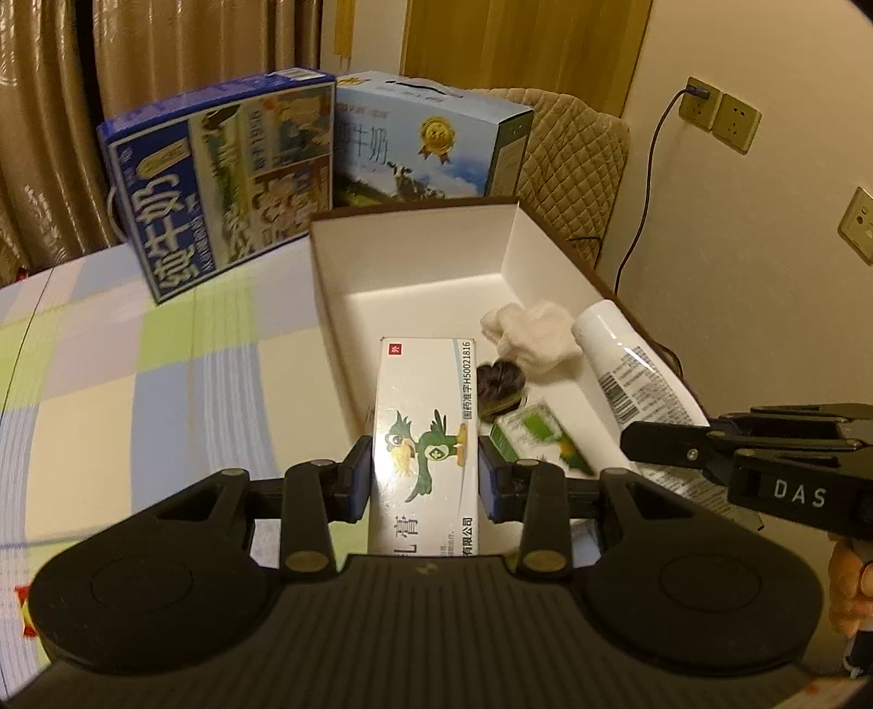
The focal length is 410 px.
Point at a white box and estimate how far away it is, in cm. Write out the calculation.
Pixel: (425, 422)
Endpoints: (373, 445), (476, 447)
Apparent size = √((476 − 373)² + (447 − 445)²) = 103 px
Real size ≈ 3.6 cm
Distance = focal length × real size / apparent size = 410 × 3.6 / 103 = 14.3 cm
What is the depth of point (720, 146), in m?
0.533
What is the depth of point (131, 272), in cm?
46.1
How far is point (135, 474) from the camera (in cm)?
28.9
